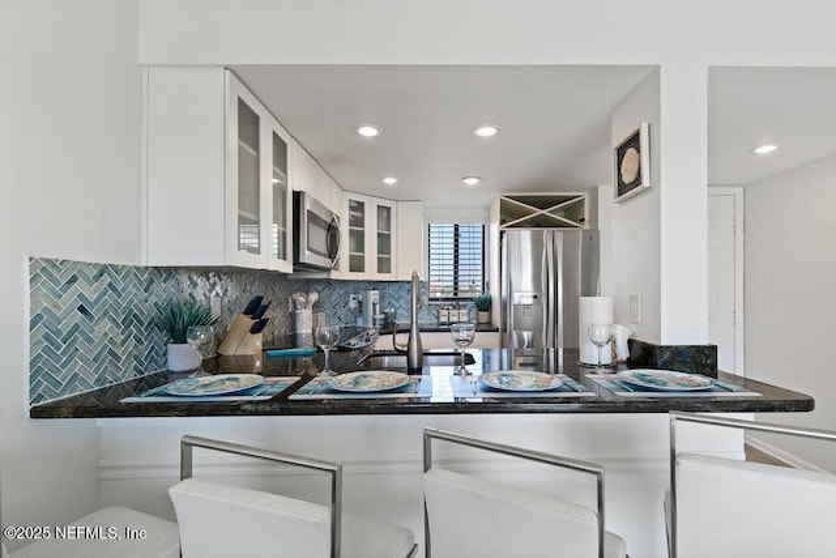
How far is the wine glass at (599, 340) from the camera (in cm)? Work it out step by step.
Opposite edges: (600, 323), (598, 372)
Real size ≈ 19.1 cm
Apparent size = √((600 − 598)² + (372 − 323)²) = 49 px
Focal length ≈ 400 px
Distance = focal length × real size ÷ apparent size = 400 × 19.1 ÷ 49 = 155.9 cm
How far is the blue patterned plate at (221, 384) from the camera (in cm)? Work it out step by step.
Opposite edges: (165, 388), (264, 382)
Real size ≈ 32.6 cm
Apparent size = √((264 − 165)² + (388 − 382)²) = 99 px
Distance = focal length × real size ÷ apparent size = 400 × 32.6 ÷ 99 = 131.7 cm
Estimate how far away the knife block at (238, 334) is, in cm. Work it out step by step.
Opposite edges: (250, 315), (222, 355)
Real size ≈ 24.5 cm
Apparent size = √((250 − 222)² + (355 − 315)²) = 49 px
Distance = focal length × real size ÷ apparent size = 400 × 24.5 ÷ 49 = 200.0 cm
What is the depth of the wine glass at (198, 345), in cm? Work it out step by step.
Opposite edges: (199, 325), (199, 374)
Real size ≈ 19.5 cm
Apparent size = 374 − 325 = 49 px
Distance = focal length × real size ÷ apparent size = 400 × 19.5 ÷ 49 = 159.2 cm
